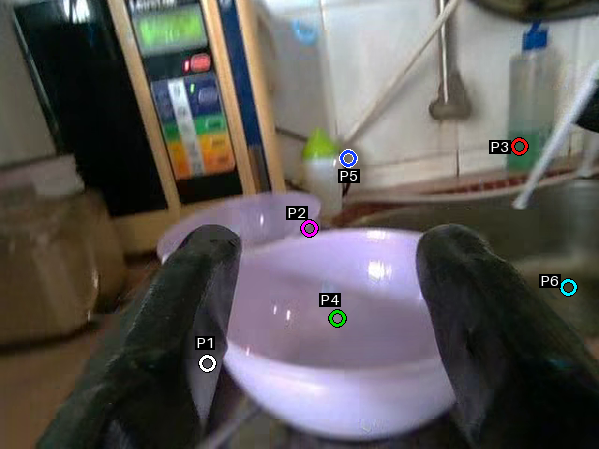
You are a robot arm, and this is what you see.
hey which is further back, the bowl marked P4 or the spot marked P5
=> spot marked P5
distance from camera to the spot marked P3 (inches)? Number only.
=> 22.1
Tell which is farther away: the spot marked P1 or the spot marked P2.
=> spot marked P2
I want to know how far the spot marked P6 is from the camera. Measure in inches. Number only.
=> 20.7
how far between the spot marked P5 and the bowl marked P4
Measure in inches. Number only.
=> 14.8
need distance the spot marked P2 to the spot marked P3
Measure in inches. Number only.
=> 17.1
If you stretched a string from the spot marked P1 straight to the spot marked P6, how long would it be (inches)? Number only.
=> 23.7
